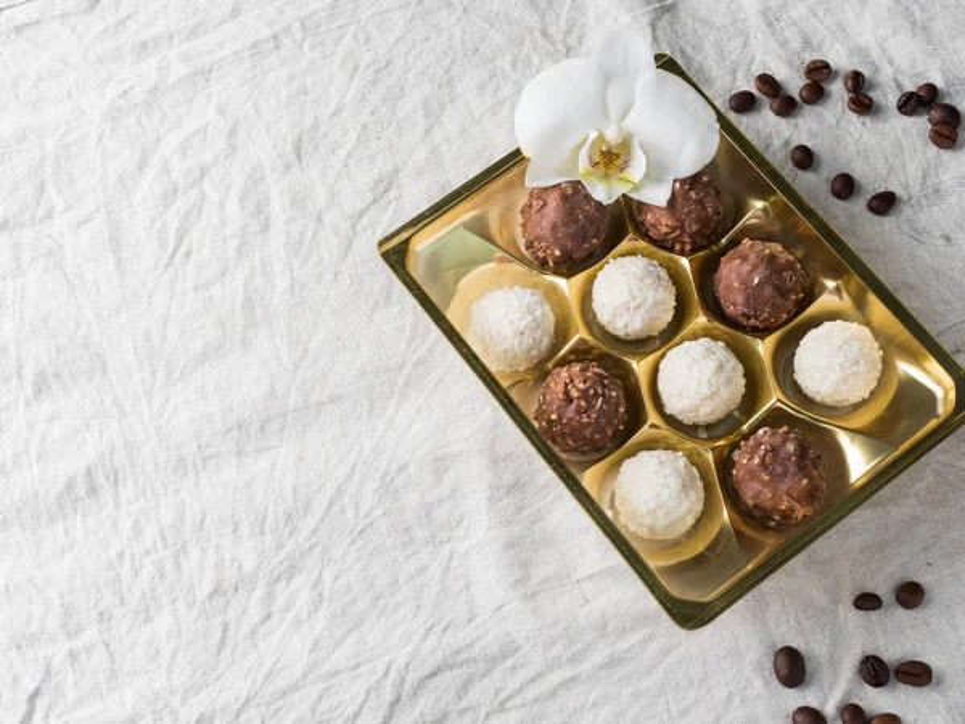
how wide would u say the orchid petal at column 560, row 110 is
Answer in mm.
About 36 mm
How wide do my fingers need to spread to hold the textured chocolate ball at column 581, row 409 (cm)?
About 3 cm
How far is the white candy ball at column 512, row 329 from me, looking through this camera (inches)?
About 23 in
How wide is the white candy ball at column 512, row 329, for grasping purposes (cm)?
About 3 cm
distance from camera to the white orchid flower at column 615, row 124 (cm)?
About 56 cm
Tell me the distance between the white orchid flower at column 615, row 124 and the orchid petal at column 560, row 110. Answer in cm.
About 2 cm
